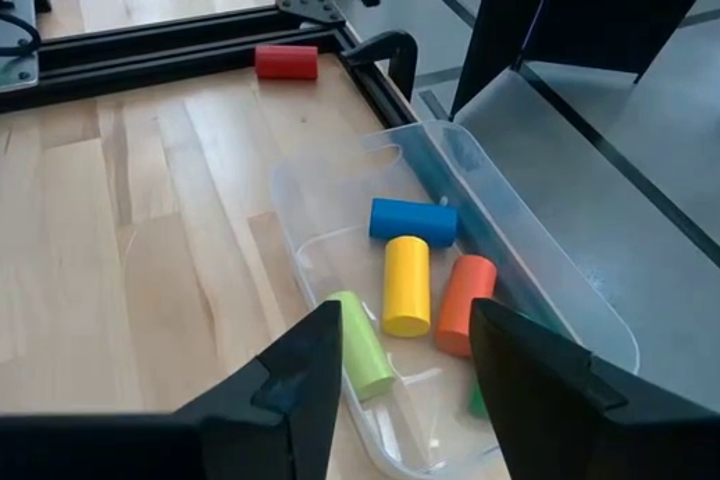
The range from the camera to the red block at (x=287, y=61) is 43.9 centimeters.
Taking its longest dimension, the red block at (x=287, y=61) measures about 6.1 centimeters.
